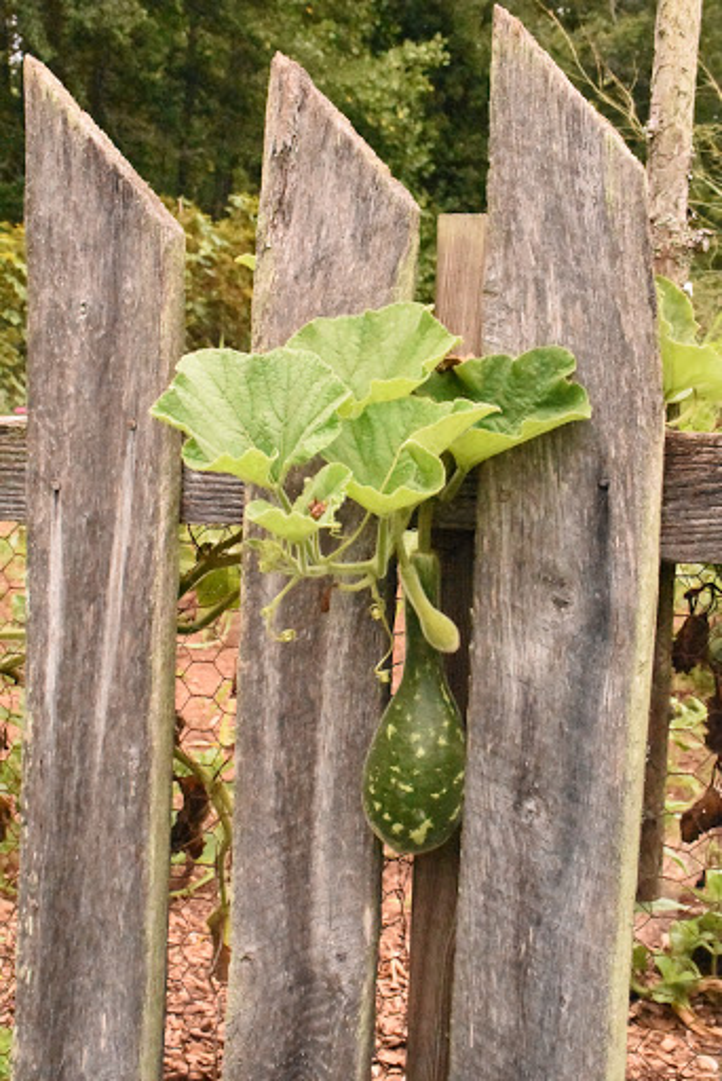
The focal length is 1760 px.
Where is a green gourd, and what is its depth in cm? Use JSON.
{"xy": [416, 744], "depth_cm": 131.2}
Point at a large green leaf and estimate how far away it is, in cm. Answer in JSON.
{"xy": [252, 410], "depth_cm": 122.6}
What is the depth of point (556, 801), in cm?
131.3
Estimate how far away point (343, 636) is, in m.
1.36
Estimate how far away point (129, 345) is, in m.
1.38
